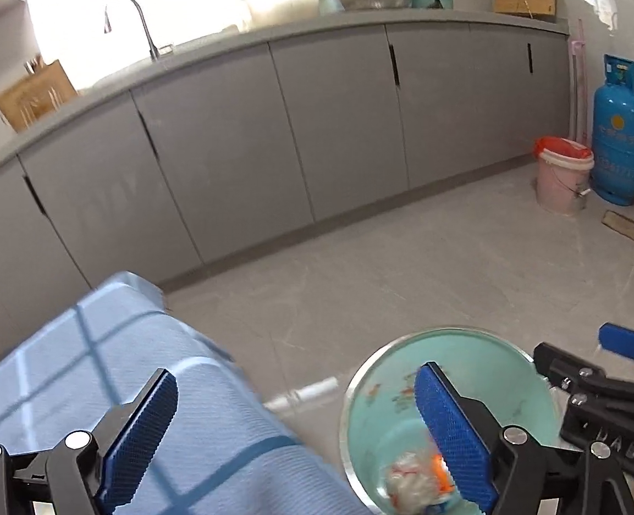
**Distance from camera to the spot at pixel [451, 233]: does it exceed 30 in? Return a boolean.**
true

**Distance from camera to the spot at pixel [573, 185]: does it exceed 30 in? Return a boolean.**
true

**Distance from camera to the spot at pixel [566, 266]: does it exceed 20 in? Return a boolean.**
true

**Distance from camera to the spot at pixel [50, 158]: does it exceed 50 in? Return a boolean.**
false

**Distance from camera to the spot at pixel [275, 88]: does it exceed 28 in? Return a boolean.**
true

